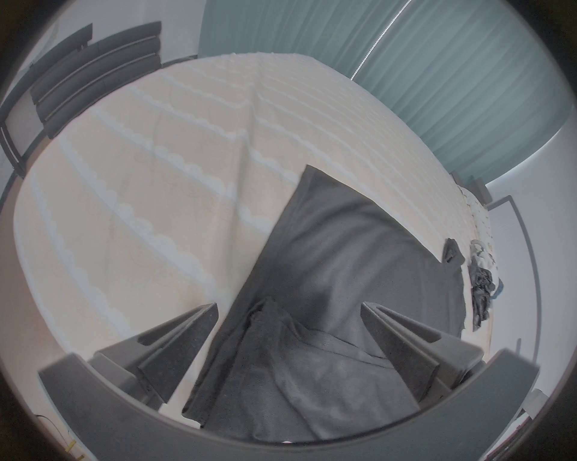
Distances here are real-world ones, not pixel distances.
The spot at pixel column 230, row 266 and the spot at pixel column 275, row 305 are 0.051 meters apart.
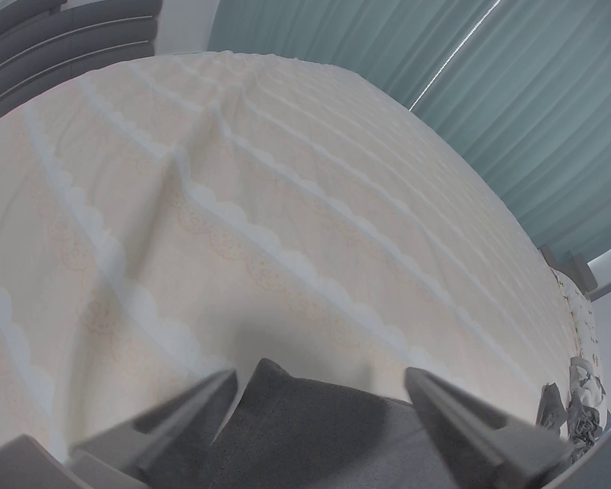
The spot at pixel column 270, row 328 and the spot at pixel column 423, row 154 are 0.510 meters apart.
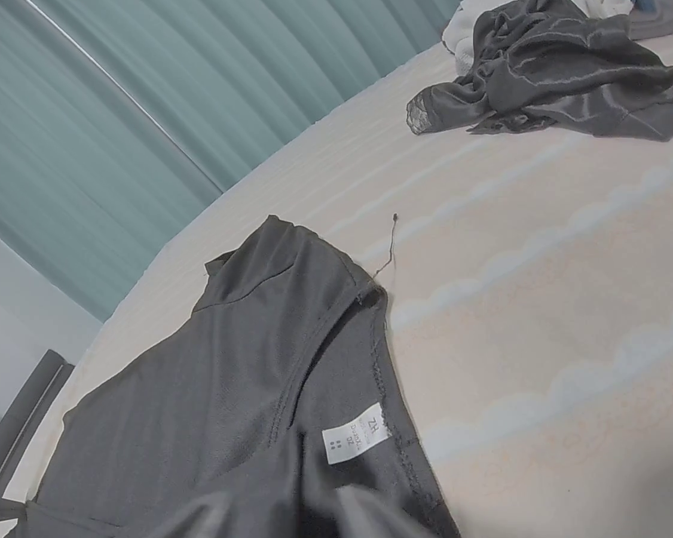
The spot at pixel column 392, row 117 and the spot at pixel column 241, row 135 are 1.216 meters apart.
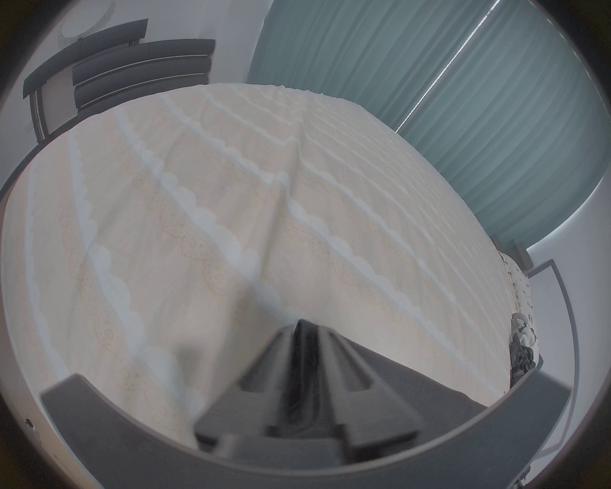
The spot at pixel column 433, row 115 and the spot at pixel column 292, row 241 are 1.522 meters apart.
